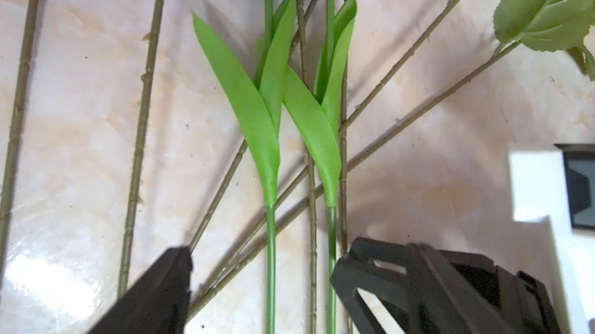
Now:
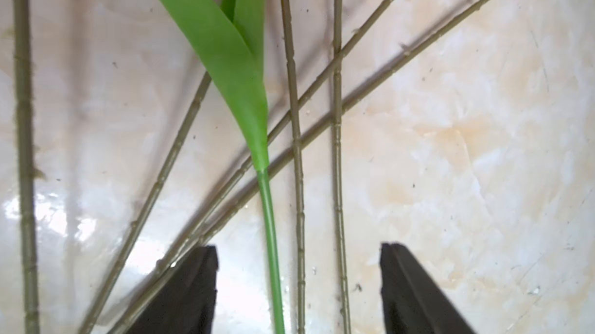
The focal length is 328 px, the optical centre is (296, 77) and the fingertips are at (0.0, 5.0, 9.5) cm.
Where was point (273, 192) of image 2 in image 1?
[291, 234]
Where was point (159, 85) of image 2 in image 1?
[215, 142]
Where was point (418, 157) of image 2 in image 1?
[411, 211]
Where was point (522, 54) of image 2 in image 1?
[494, 128]
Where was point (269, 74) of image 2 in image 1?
[290, 136]
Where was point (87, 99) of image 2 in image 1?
[166, 151]
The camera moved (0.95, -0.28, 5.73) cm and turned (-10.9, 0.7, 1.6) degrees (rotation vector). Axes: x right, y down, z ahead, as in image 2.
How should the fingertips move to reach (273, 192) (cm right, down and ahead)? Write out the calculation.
In image 1: (291, 234)
Lens distortion: small, but non-square pixels can throw off triangulation
Estimated depth ≈ 16.9 cm
Right of the camera ≈ -1.2 cm
Down from the camera ≈ 5.6 cm
From the fingertips = (right, down, depth) - fingertips = (-1.2, 5.6, 16.9) - (0.0, 5.0, 9.5) = (-1.2, 0.6, 7.4) cm
If I closed now, would that point be between the fingertips? no
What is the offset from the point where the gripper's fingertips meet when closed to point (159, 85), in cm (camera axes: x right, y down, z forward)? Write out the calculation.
In image 1: (215, 142)
Lens distortion: small
Without the rotation = (215, 142) rotated by (10.9, -0.7, -1.6) degrees = (213, 81)
Parallax in x = 213 - 159 = 54 px
Pixels from centre = 213 - 296 = -83 px
Depth = (focal length × move right - pixels from centre × move ahead) / parallax = (328 × 0.95 - (-83) × 5.73) / 54 = (311.6 - (-475.59)) / 54 = 787.19 / 54 = 14.6 cm
Right of the camera = (x - centre x) × depth / focal length = (159 - 296) × 14.6 / 328 = -6.1 cm
Down from the camera = (y - centre y) × depth / focal length = (85 - 77) × 14.6 / 328 = 0.4 cm
From the fingertips = (right, down, depth) - fingertips = (-6.1, 0.4, 14.6) - (0.0, 5.0, 9.5) = (-6.1, -4.6, 5.1) cm
If I closed now, would that point be between the fingertips? no
